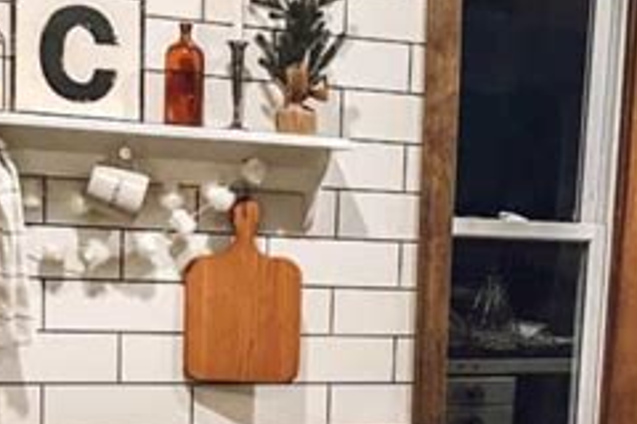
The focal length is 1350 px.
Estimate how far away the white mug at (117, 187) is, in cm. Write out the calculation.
Edge pixels: (88, 178), (146, 198)
Real size ≈ 11.6 cm
Size in the image = √((146 − 88)² + (198 − 178)²) = 61 px
Depth = focal length × real size ÷ size in the image = 1350 × 11.6 ÷ 61 = 256.7 cm
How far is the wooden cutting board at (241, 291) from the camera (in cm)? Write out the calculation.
Edge pixels: (244, 196), (244, 387)
Real size ≈ 38.1 cm
Size in the image = 387 − 196 = 191 px
Depth = focal length × real size ÷ size in the image = 1350 × 38.1 ÷ 191 = 269.3 cm
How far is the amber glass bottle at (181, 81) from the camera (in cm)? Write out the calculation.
Edge pixels: (184, 22), (183, 127)
Real size ≈ 20.0 cm
Size in the image = √((184 − 183)² + (127 − 22)²) = 105 px
Depth = focal length × real size ÷ size in the image = 1350 × 20.0 ÷ 105 = 257.1 cm
